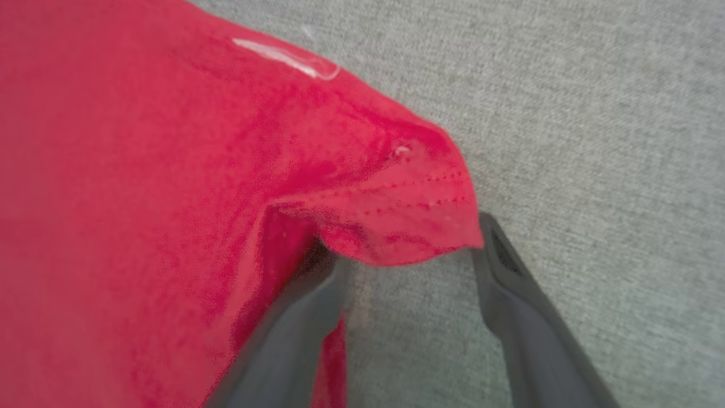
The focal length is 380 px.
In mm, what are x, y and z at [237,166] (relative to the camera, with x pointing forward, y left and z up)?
(113, 36, 11)

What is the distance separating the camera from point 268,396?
0.064 meters

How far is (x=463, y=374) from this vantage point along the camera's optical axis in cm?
9.8

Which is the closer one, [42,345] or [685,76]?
[685,76]

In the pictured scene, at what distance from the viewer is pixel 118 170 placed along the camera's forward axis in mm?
121

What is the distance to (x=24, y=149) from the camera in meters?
0.127

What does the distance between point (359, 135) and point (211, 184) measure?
48 millimetres

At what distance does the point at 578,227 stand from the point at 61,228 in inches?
6.10

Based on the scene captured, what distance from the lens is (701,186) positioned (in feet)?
0.280

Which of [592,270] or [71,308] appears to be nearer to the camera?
[592,270]

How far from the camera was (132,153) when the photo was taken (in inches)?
4.73

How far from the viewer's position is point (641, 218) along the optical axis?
0.089m

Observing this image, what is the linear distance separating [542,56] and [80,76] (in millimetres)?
142

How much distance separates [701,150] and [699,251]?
0.084 ft

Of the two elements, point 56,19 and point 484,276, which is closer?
point 484,276

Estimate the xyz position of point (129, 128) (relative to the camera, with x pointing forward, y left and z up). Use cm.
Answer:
(12.0, 7.2, 2.3)

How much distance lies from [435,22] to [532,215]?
6.0 cm

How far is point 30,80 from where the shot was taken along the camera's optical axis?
12.7 cm

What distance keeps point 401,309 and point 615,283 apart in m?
0.055

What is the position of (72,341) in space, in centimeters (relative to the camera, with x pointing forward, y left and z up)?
(12.3, 9.0, -4.3)

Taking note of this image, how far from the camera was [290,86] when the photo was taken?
0.107 m
